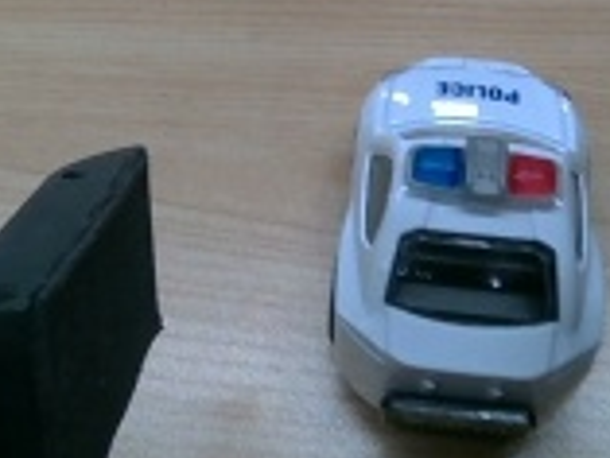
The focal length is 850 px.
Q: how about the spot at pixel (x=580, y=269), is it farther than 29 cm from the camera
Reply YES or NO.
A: NO.
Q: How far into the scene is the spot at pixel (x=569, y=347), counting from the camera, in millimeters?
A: About 118 mm.
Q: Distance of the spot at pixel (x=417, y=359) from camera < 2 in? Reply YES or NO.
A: NO.
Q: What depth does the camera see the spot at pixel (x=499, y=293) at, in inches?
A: About 4.8 in.
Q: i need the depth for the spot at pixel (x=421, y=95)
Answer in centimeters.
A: About 14.4 cm.
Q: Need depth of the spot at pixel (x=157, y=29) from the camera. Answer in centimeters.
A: About 18.0 cm.
